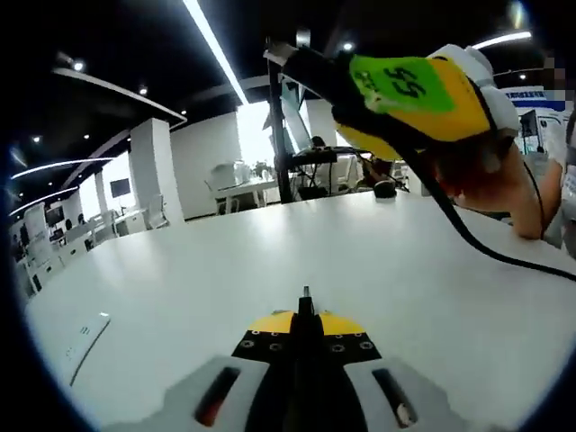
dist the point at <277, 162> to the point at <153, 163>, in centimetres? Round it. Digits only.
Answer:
364
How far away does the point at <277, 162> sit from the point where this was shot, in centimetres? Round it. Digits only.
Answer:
71
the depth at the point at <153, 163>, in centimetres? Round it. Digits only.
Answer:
277
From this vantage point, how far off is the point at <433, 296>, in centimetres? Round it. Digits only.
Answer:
12
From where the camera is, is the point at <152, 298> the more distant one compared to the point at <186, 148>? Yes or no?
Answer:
no
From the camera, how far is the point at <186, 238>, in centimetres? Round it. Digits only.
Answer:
37
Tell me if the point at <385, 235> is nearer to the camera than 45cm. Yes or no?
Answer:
yes
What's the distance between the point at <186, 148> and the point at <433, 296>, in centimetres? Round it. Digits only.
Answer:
549
